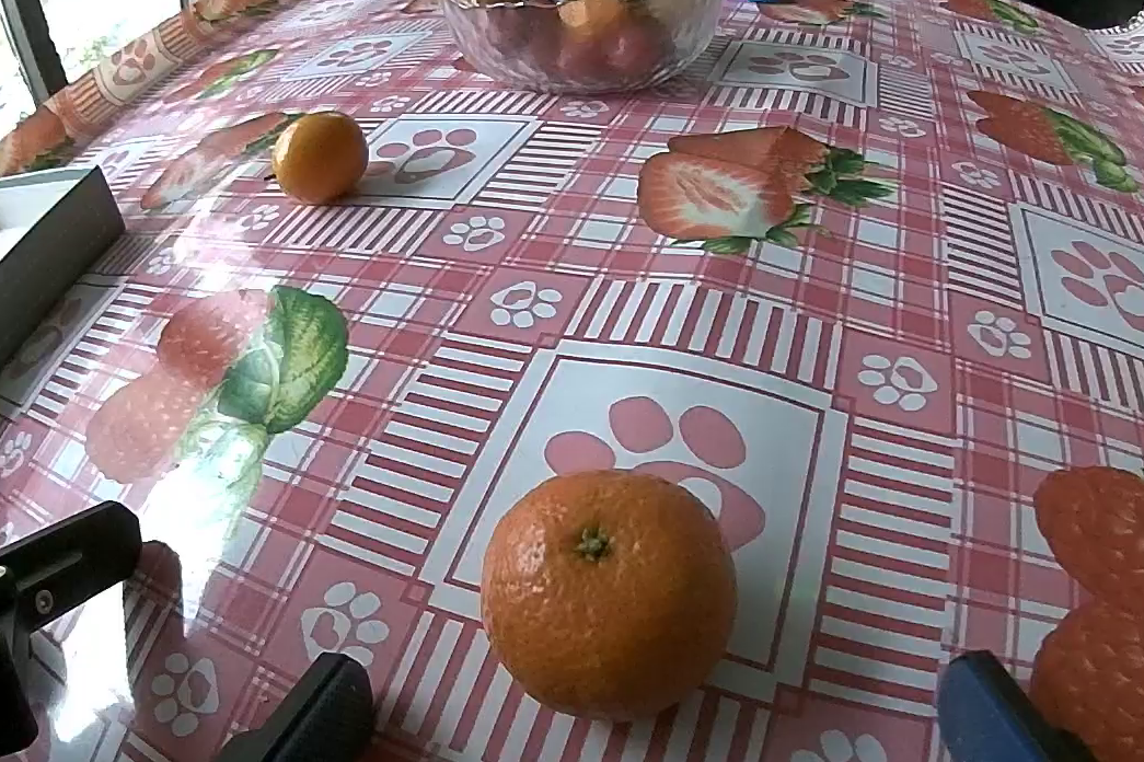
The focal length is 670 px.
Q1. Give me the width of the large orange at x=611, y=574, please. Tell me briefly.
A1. Roughly 3.7 centimetres.

